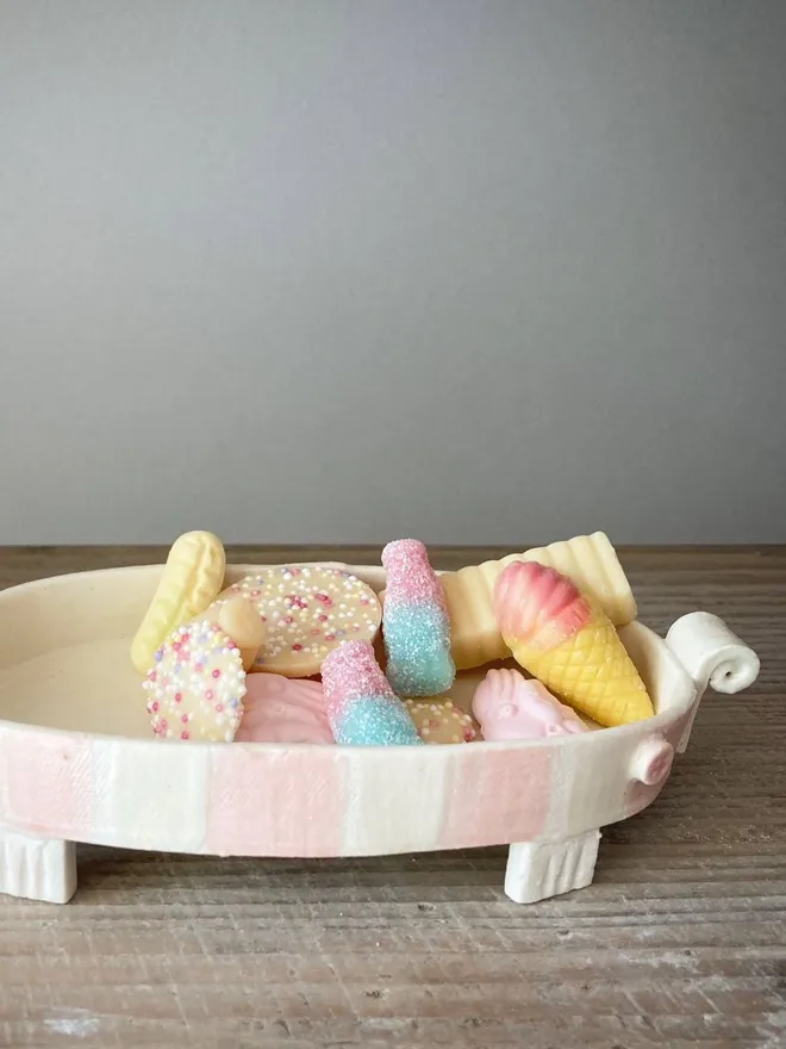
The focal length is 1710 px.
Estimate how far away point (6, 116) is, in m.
0.498
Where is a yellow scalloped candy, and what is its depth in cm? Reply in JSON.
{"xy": [180, 591], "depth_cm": 37.8}
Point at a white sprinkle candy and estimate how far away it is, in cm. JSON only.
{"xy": [197, 686], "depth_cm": 34.7}
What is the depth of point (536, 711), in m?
0.357
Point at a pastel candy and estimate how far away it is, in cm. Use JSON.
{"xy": [306, 614], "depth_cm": 38.2}
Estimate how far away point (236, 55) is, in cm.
50.2
